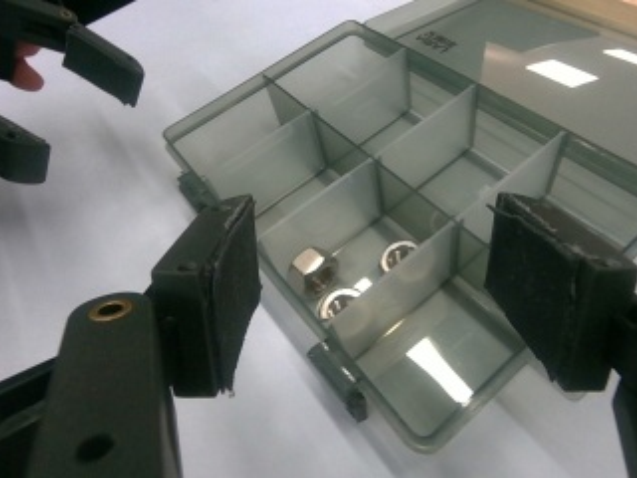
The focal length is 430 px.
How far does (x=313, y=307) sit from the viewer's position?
19.8cm

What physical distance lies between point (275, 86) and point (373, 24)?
0.134m

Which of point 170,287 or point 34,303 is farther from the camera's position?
point 34,303

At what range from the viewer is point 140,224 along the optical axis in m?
0.256

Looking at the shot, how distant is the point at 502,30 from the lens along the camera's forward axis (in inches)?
11.27

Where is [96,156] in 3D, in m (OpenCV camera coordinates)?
(-0.150, -0.056, 0.302)

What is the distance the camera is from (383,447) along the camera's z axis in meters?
0.160

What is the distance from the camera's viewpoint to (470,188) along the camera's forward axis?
21.9 cm

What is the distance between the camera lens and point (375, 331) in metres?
0.176

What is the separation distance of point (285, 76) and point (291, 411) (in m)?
0.178

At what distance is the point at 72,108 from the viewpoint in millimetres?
343

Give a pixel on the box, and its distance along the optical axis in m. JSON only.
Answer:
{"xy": [221, 118], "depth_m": 0.243}

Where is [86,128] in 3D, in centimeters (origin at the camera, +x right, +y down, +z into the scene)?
(-16.8, -8.1, 32.4)

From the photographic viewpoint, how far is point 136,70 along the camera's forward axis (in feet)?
0.754

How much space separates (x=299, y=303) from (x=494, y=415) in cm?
8.4

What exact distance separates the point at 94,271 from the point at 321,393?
5.76 inches

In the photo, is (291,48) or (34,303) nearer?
(34,303)

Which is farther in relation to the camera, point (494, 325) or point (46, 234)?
point (46, 234)
